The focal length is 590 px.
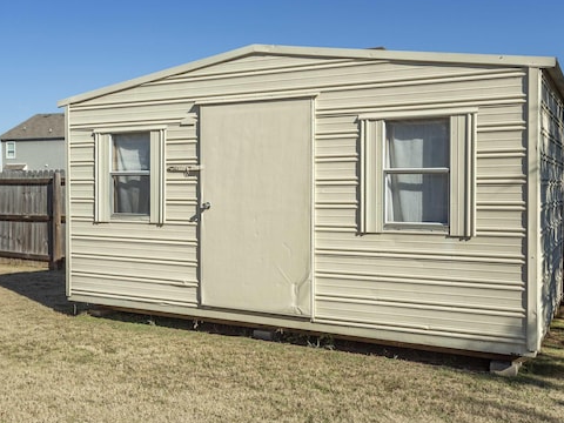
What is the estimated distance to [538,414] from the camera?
407 cm

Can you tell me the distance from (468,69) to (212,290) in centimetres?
352

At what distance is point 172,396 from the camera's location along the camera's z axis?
179 inches

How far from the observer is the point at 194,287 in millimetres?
6742

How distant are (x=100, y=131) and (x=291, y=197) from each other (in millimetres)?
2822

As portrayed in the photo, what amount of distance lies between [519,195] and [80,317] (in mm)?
5537

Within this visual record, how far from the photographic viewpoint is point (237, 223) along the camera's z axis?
21.0 ft

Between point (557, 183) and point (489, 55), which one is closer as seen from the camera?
point (489, 55)

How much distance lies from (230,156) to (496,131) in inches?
109

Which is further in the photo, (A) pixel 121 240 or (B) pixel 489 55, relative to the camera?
(A) pixel 121 240

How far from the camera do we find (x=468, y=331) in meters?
5.25

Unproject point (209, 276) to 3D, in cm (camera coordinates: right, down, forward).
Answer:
(-80, 72, 659)

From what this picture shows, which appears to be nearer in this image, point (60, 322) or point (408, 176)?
point (408, 176)

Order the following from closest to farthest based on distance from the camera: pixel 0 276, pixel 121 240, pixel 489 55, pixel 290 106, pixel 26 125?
pixel 489 55
pixel 290 106
pixel 121 240
pixel 0 276
pixel 26 125

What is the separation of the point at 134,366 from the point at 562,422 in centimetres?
354

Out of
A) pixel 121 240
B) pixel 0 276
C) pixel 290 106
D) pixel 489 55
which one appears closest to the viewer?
pixel 489 55

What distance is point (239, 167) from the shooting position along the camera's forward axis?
638 centimetres

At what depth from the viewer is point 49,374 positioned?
5.19 meters

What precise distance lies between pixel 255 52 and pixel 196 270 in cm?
250

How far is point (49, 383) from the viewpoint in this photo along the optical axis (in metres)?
4.93

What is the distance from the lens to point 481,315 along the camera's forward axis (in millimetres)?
5197

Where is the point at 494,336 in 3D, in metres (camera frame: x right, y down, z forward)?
(1.85, 1.09, 5.14)

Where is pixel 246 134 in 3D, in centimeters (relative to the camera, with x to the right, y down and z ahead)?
(-38, -83, 635)
